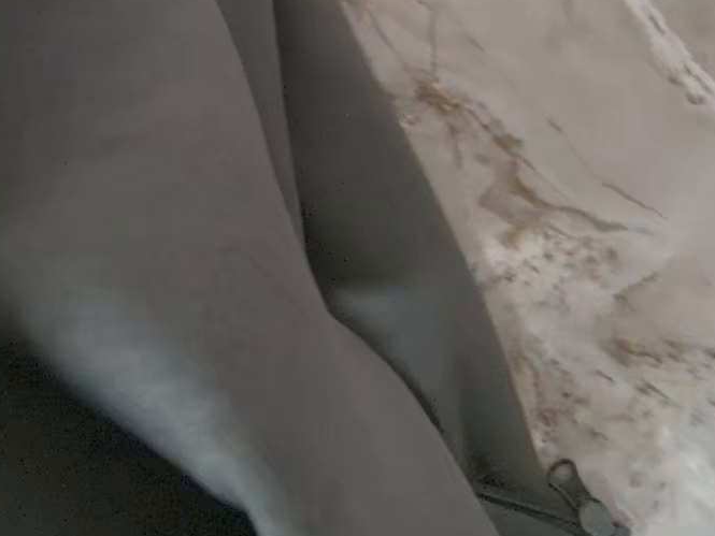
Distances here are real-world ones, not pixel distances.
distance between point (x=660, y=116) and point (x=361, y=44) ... 0.141 m
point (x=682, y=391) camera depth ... 0.255 m
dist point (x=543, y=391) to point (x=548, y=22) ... 0.145 m
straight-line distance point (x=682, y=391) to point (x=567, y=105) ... 0.115 m
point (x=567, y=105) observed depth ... 0.292 m
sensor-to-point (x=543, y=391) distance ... 0.278 m
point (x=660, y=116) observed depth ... 0.274 m
